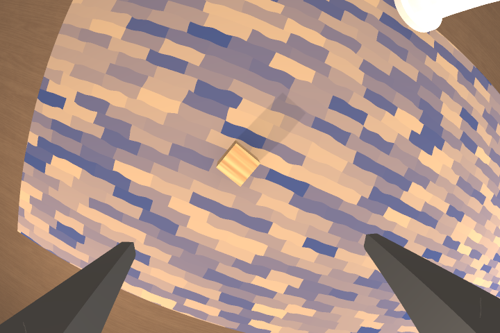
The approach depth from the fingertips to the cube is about 196 mm.
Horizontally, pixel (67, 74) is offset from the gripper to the left.
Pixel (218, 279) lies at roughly 381 mm from the camera.
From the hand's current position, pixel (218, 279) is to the left.
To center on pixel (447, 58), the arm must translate right.
